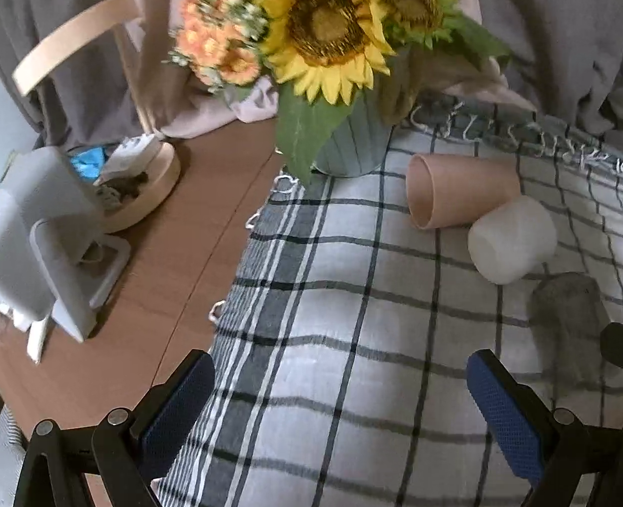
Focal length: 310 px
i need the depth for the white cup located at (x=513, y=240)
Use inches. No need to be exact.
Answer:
8
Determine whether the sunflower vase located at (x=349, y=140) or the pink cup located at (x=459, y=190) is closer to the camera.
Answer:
pink cup
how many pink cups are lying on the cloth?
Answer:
There is one pink cup.
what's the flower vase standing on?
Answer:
the cloth on the table
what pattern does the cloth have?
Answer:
dark checked lines on white
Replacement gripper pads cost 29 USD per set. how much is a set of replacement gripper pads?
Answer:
29 USD
